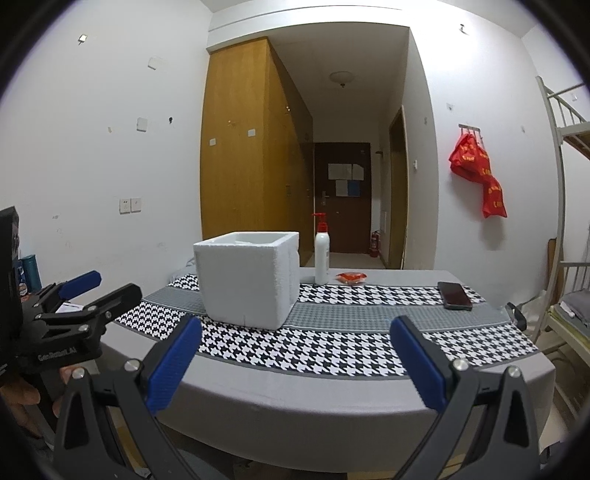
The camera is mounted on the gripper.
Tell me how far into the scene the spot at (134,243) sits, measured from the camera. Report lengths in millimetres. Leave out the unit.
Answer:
1131
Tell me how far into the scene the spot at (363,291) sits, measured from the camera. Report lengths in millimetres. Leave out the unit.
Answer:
577
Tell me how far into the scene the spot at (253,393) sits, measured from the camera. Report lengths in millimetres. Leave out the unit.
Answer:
251
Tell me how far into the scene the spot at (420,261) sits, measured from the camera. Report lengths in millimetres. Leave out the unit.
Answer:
1691
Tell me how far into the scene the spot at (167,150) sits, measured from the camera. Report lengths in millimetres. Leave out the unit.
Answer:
1315
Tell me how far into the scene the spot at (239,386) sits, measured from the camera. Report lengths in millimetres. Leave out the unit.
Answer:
261
